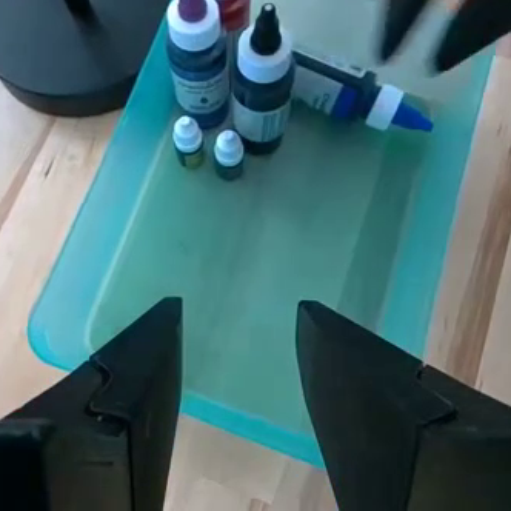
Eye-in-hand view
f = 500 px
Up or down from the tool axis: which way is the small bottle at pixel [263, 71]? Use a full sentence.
For pointing at the small bottle at pixel [263, 71], the required vertical shift in the gripper's own frame is up.
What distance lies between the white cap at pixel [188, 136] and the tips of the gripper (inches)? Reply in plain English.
Straight-line range from the fingertips to the white cap at pixel [188, 136]: 8 inches.
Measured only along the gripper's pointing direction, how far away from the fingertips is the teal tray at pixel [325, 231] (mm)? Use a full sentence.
Projected onto the approach axis, the distance from the fingertips to the teal tray at pixel [325, 231] comes to 206 millimeters.
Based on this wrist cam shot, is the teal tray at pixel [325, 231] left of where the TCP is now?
no
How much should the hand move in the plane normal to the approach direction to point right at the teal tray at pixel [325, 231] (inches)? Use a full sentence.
The alignment correction needed for the teal tray at pixel [325, 231] in the gripper's frame is 3 inches to the right and 2 inches down.
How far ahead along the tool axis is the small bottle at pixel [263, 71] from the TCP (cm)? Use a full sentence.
Along the gripper's pointing direction, the small bottle at pixel [263, 71] lies ahead of the fingertips by 18 centimeters.
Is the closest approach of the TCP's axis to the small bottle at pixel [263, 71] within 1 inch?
no
